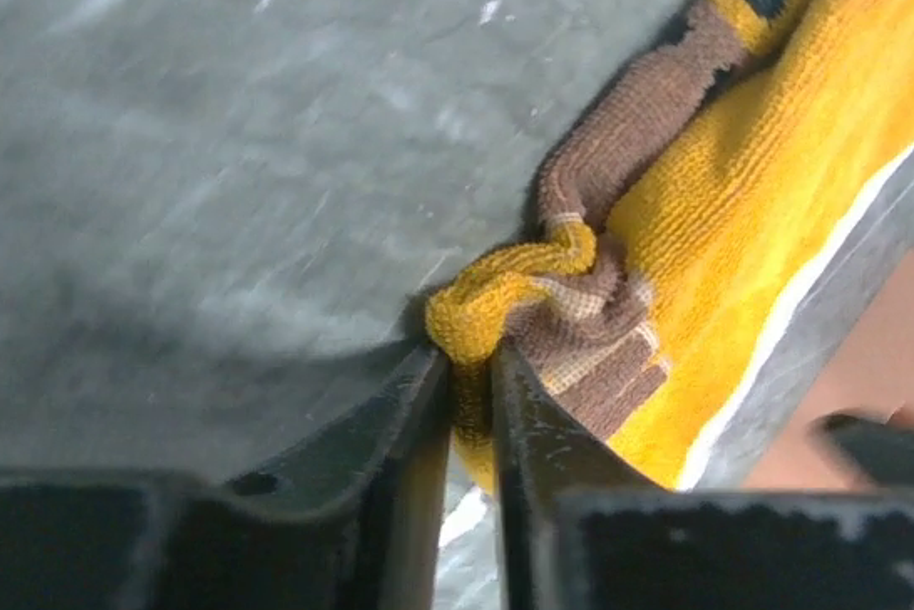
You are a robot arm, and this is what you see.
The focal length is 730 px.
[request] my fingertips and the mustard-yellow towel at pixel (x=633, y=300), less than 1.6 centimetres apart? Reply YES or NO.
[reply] NO
